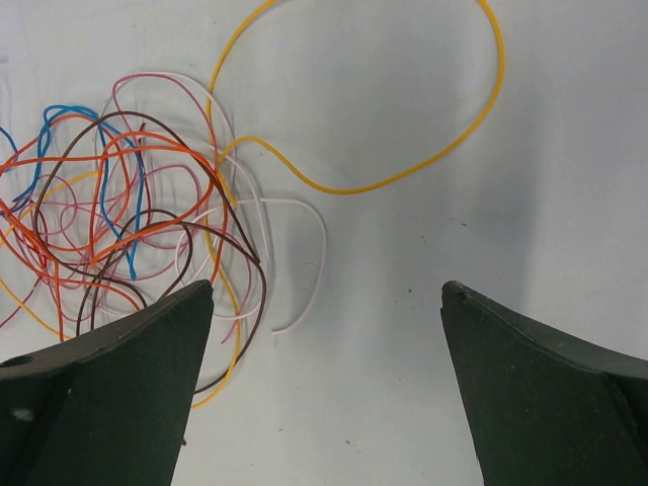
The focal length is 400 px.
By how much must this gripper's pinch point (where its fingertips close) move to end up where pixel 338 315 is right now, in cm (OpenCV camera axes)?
(0.6, 1.8, 4.9)

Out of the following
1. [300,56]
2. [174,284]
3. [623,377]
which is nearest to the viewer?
[623,377]

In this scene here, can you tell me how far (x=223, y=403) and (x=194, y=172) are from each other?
13.5cm

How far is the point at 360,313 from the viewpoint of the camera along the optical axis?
0.636 feet

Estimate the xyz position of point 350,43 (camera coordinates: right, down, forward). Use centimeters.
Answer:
(1.0, -9.4, 18.2)

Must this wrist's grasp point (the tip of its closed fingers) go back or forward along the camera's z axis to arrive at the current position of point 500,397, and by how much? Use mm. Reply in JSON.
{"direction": "back", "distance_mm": 51}

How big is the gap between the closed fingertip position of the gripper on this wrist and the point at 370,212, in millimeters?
54

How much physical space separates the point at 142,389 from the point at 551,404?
9.0 centimetres

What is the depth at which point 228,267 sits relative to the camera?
0.722 feet

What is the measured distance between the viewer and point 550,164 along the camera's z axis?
15.8 cm

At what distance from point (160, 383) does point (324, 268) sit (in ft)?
0.349

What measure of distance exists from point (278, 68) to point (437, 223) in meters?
0.110

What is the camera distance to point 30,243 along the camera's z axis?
11.04 inches

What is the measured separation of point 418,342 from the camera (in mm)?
185

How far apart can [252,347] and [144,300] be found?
80mm

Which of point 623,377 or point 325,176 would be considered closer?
point 623,377

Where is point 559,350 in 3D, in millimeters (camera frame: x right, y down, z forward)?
(48, 22, 82)

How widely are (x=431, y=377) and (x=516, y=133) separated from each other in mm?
114

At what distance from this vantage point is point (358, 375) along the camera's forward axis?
19.8 cm

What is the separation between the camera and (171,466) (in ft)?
0.369

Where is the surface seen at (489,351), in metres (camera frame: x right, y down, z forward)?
(0.043, 0.028, 0.105)

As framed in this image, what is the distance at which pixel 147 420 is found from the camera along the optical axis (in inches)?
3.82

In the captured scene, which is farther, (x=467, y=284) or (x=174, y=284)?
(x=174, y=284)

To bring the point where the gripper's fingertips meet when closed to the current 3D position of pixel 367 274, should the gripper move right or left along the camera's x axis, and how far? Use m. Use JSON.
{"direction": "right", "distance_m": 0.020}

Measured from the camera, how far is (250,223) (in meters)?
0.212

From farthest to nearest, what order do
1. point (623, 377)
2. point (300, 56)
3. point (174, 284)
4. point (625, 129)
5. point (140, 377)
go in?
point (174, 284)
point (300, 56)
point (625, 129)
point (140, 377)
point (623, 377)
